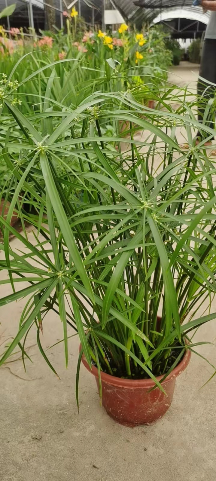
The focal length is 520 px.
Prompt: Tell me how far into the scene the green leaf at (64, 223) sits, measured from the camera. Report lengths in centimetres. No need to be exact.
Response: Maybe 73 centimetres.

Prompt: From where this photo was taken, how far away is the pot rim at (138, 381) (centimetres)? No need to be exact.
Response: The camera is 107 centimetres from the pot rim at (138, 381).

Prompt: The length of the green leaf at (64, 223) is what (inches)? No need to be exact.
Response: About 9 inches.

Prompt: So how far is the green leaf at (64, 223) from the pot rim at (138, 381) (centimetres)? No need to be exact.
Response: My estimate is 49 centimetres.

